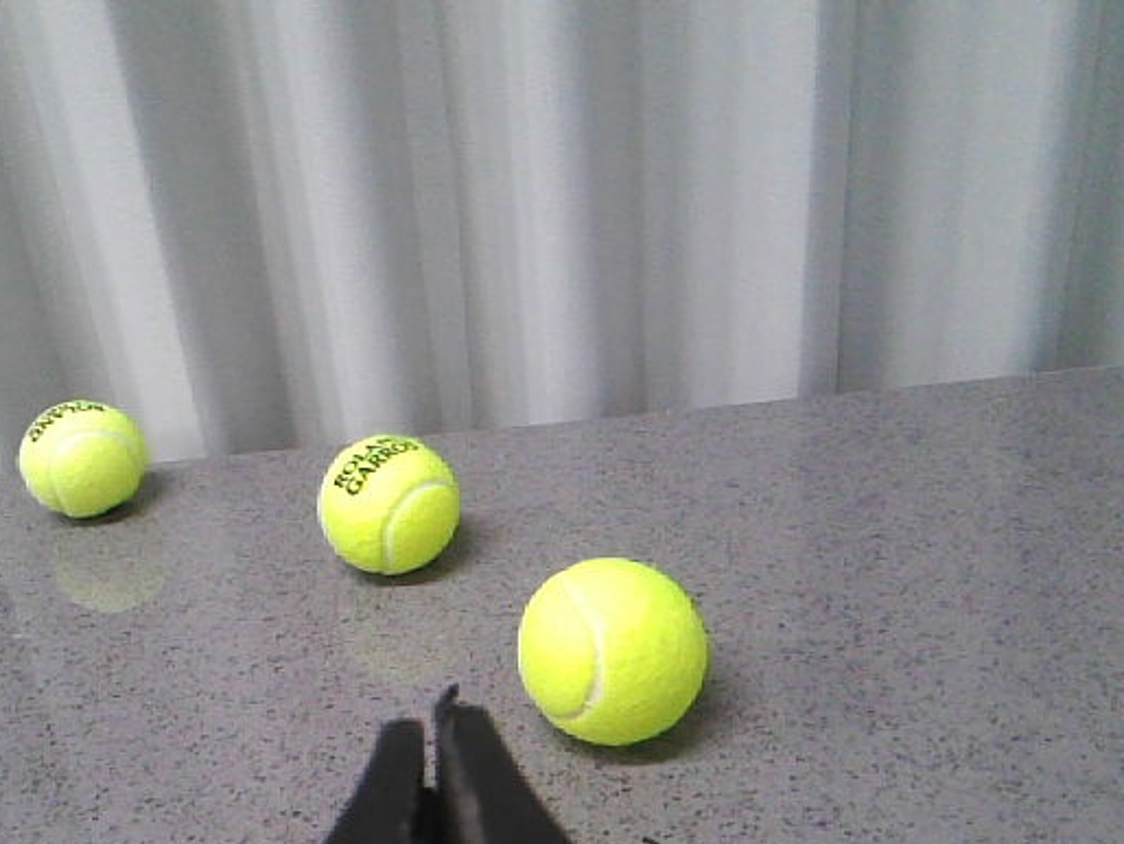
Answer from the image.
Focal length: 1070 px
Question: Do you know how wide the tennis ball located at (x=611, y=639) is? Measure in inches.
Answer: About 2.6 inches.

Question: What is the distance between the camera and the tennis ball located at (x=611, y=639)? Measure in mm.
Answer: The tennis ball located at (x=611, y=639) sits about 363 millimeters away.

